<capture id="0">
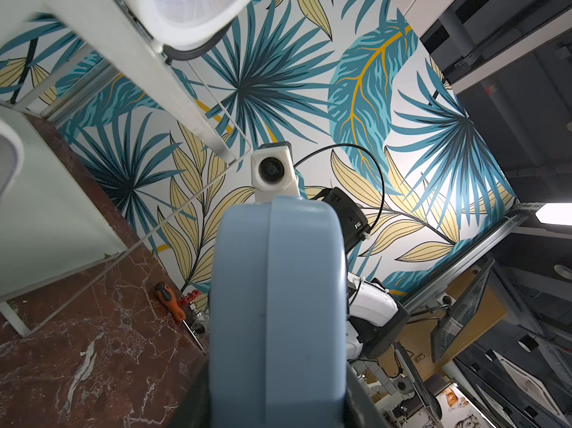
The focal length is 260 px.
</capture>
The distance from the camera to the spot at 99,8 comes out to 60 millimetres.
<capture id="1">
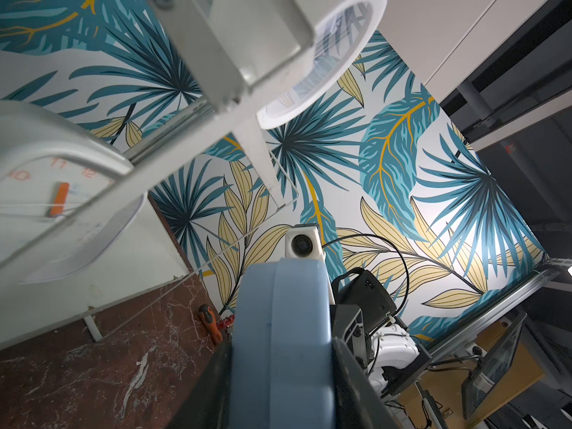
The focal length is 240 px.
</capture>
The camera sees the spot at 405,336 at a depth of 473 millimetres.
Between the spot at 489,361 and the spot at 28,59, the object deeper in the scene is the spot at 489,361.
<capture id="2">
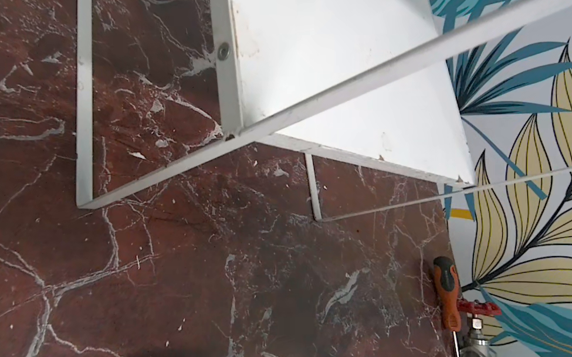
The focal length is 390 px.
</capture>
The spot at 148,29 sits 339 millimetres from the camera.
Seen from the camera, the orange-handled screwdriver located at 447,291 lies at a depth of 670 millimetres.
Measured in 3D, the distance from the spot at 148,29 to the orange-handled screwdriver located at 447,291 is 566 millimetres.
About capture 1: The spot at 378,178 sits 788 millimetres from the camera.
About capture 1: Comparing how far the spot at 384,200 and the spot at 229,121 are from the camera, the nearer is the spot at 229,121.
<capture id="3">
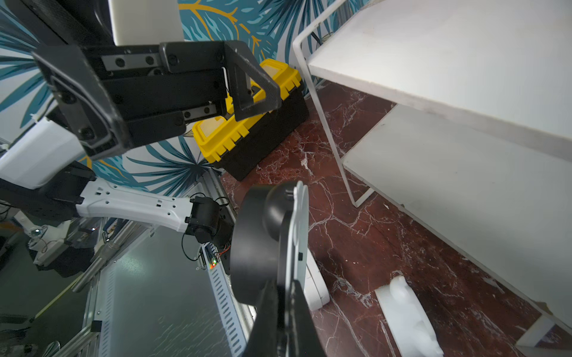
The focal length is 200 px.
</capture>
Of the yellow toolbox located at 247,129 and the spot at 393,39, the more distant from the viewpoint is the yellow toolbox located at 247,129.
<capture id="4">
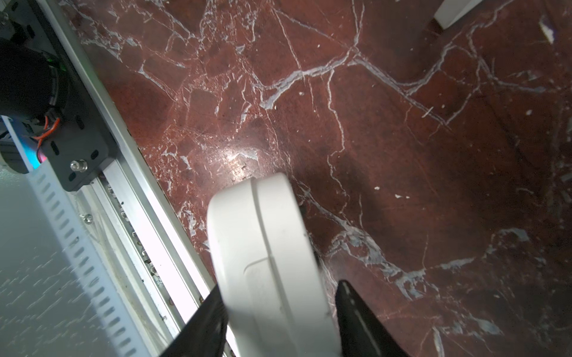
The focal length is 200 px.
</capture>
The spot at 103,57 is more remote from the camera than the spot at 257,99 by 34 millimetres.
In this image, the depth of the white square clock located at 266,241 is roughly 77 millimetres.
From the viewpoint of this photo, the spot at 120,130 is 200 millimetres away.
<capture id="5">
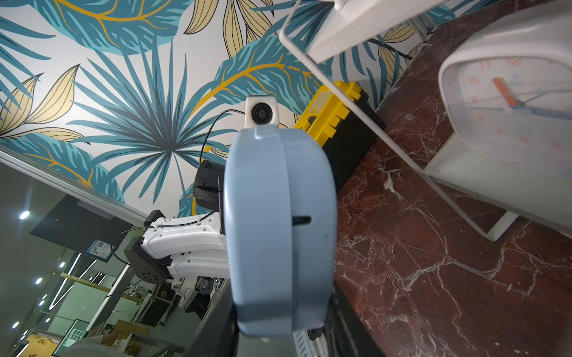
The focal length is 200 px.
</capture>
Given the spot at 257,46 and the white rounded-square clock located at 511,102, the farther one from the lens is the spot at 257,46.
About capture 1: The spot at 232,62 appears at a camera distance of 67 millimetres.
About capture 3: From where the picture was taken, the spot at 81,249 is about 1132 millimetres away.
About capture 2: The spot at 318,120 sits 207 millimetres from the camera.
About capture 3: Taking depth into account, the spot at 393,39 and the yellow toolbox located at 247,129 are 449 millimetres apart.
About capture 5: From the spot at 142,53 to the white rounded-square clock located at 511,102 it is 711 millimetres.
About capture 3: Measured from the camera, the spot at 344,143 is 570 millimetres away.
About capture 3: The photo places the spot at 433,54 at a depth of 142 millimetres.
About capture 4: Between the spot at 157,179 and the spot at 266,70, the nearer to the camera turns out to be the spot at 266,70.
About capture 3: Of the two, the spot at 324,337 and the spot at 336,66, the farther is the spot at 324,337.
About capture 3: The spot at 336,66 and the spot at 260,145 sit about 466 millimetres from each other.
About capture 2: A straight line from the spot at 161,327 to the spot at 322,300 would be 210 millimetres long.
